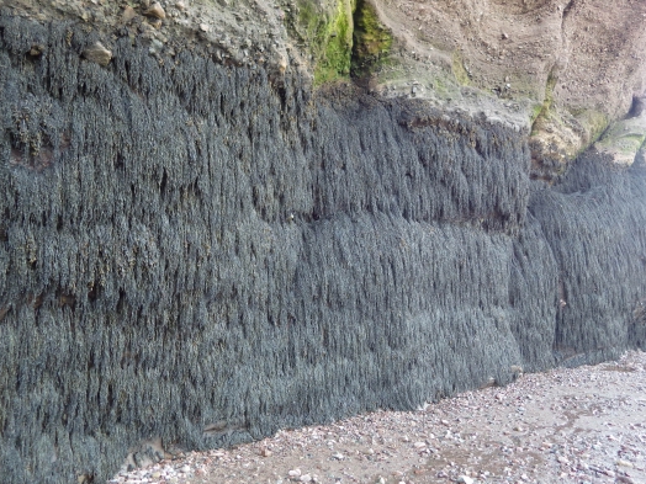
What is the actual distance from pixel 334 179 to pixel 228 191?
5.38 ft

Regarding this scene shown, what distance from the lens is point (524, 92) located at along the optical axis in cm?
811

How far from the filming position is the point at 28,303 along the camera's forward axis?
4.10 meters

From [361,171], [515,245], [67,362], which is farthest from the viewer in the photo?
[515,245]

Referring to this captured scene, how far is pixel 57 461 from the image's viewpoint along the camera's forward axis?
401cm

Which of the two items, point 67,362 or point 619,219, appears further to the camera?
point 619,219

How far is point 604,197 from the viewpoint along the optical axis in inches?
370

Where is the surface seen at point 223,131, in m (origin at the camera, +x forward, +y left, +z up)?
(5.23, 1.04, 1.16)

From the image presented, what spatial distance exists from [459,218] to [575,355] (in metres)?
3.31

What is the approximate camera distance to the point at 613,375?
7.70 metres

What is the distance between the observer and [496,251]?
7.64 metres

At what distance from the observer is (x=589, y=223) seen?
890 cm

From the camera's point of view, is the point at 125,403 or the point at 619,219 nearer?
the point at 125,403

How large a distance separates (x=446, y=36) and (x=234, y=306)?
16.9 ft

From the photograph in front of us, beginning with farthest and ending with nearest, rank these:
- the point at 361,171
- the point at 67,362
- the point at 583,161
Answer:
the point at 583,161, the point at 361,171, the point at 67,362

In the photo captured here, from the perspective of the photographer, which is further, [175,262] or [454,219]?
[454,219]

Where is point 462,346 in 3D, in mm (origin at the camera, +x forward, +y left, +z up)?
(6821, -1910, -1431)

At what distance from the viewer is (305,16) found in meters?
5.89

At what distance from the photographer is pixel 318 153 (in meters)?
6.24

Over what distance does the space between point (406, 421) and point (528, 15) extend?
690 centimetres

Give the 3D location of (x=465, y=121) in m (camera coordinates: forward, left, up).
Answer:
(7.44, -2.12, 1.80)

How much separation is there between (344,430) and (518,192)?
4.82 metres

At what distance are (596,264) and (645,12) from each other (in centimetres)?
516
